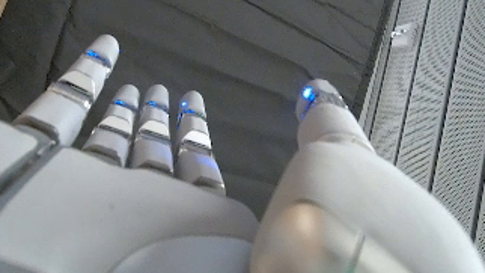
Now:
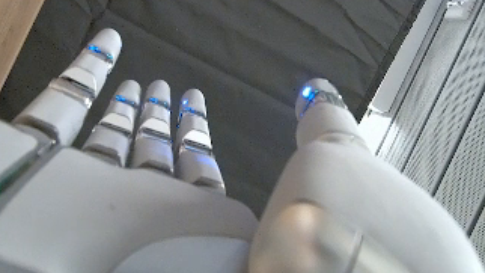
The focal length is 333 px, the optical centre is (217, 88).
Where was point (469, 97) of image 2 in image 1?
[434, 117]
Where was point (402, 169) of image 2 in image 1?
hidden
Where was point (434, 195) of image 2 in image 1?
hidden
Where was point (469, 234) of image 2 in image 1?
hidden
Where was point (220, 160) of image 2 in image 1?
hidden
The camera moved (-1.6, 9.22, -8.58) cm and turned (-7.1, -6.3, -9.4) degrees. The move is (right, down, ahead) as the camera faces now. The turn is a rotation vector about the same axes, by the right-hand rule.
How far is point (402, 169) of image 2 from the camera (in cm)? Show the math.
Match in image 1: hidden, so can't triangulate
Depth ≈ 164.6 cm
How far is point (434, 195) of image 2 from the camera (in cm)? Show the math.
Match in image 1: hidden, so can't triangulate
Depth ≈ 145.7 cm
